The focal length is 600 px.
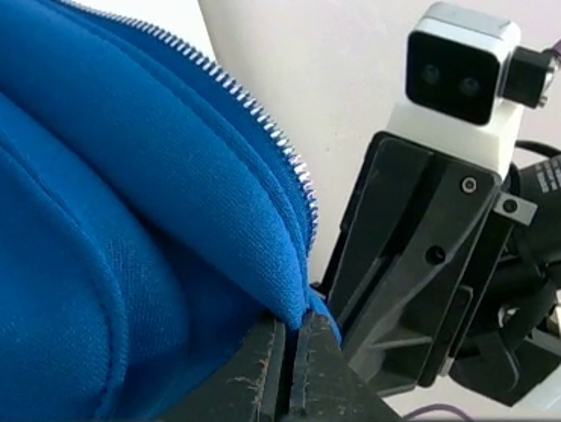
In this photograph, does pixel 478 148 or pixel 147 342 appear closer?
pixel 147 342

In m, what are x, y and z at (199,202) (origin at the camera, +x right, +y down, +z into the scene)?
(-0.018, -0.002, 0.134)

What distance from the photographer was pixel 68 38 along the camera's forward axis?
5.59 inches

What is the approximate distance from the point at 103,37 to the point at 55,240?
0.051m

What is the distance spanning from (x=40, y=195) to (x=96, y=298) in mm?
25

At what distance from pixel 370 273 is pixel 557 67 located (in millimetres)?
118

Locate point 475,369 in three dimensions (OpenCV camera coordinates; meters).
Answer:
(0.120, 0.098, 0.354)

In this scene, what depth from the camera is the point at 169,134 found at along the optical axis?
0.449 ft

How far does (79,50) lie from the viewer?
141mm

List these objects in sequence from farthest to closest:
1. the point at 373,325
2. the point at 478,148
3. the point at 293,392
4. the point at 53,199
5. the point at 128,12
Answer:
the point at 128,12 → the point at 478,148 → the point at 373,325 → the point at 53,199 → the point at 293,392

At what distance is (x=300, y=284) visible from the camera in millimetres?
142

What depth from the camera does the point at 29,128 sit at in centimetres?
13.9

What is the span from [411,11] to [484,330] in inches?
18.36

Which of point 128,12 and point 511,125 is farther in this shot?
point 128,12

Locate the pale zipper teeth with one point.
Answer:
(256, 113)

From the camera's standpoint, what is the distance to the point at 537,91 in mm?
248

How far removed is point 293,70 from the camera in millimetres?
759

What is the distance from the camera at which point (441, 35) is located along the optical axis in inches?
9.58
